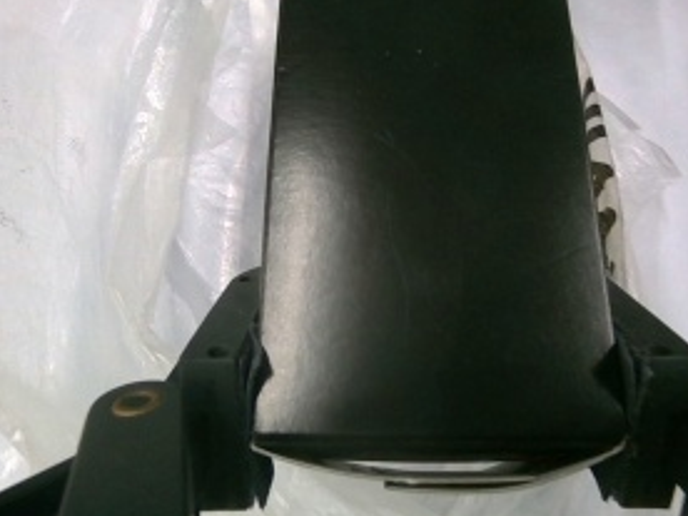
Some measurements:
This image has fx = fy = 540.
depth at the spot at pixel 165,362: 21.8 centimeters.
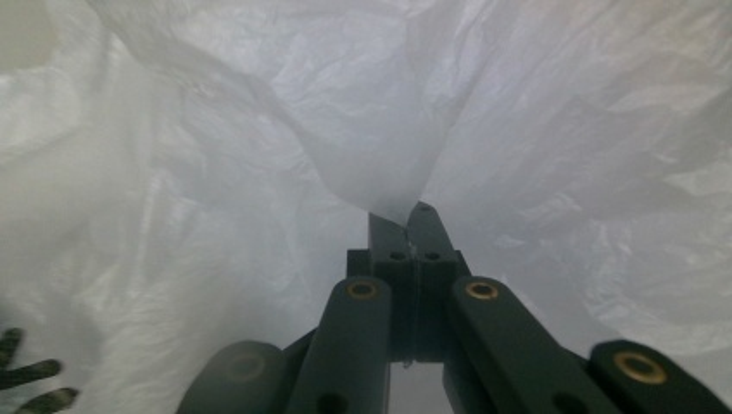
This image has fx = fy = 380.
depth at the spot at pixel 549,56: 19.2 centimeters.
